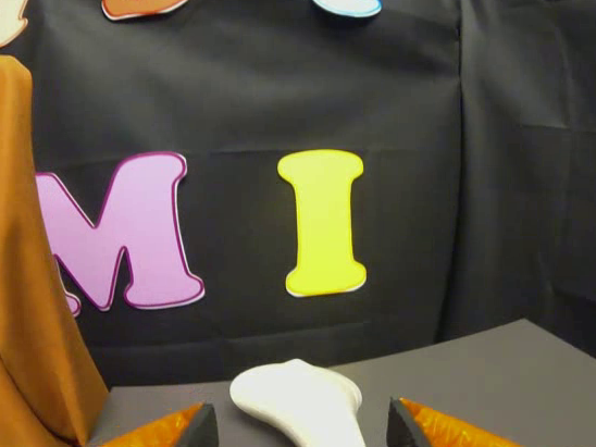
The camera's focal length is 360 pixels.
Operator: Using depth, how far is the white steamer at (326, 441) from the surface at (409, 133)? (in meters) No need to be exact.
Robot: Approximately 0.73m.
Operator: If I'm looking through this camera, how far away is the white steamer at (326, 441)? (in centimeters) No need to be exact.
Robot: Approximately 17cm.
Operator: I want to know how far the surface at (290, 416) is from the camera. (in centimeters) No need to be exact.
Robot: Approximately 20cm.
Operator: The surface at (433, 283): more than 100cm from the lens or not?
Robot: No.
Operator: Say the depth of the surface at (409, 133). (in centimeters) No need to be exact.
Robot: Approximately 75cm.
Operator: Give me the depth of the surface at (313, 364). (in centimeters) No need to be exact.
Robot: Approximately 75cm.
